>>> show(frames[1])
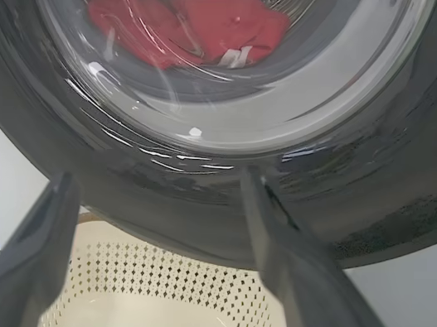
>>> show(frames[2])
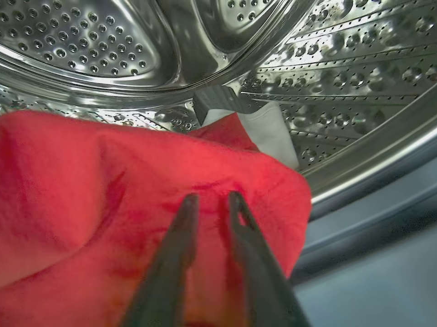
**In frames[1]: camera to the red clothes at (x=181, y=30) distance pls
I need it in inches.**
17.3 inches

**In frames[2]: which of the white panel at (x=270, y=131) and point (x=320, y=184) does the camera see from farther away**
The white panel at (x=270, y=131)

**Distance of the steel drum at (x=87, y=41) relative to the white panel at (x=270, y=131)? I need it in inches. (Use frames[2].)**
10.3 inches

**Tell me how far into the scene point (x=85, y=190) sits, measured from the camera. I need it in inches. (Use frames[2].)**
3.3 inches

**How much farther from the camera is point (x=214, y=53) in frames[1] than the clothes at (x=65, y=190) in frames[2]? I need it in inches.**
14.5 inches

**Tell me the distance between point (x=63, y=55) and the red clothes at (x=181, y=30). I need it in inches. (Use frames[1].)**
5.4 inches

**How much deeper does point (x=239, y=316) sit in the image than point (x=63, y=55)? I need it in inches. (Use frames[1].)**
7.6 inches

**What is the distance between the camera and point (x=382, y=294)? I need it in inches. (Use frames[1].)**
26.3 inches

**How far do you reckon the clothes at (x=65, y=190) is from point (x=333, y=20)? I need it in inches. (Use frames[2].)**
11.8 inches

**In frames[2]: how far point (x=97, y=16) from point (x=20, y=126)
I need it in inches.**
10.1 inches

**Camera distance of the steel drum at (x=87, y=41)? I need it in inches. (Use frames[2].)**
11.1 inches

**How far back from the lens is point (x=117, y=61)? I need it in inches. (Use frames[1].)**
16.3 inches

